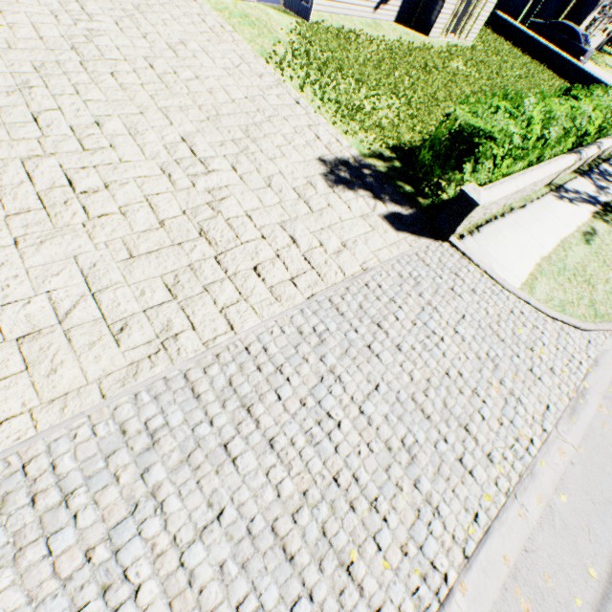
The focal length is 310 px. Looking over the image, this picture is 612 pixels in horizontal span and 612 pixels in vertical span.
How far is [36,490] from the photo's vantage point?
246 centimetres

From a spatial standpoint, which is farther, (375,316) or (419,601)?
(375,316)

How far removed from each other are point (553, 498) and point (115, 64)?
9875 mm

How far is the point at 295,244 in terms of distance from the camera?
474 cm

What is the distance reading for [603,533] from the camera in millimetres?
3637

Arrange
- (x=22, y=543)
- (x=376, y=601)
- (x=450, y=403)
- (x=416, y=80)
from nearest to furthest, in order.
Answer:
(x=22, y=543)
(x=376, y=601)
(x=450, y=403)
(x=416, y=80)

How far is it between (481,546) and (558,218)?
25.9ft

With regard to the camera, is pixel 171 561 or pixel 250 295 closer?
pixel 171 561

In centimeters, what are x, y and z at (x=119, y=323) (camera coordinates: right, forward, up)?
(-205, 335, -19)

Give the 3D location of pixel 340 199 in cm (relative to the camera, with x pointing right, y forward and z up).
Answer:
(65, 567, 198)

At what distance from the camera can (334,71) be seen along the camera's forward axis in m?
8.70

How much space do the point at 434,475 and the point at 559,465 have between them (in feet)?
6.37

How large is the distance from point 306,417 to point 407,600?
1.79 metres

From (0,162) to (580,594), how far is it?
8.49m

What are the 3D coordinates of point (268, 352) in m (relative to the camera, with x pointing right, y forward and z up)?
(-0.45, 3.65, -0.55)

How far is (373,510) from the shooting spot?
9.93 ft

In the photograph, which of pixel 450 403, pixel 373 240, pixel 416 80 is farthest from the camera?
pixel 416 80

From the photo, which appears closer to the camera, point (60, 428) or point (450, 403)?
point (60, 428)

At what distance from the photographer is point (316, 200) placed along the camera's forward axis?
215 inches

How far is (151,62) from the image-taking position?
629 cm

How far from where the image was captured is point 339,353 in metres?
3.90

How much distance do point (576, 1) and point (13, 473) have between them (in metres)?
39.6

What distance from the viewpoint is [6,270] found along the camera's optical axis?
10.9ft
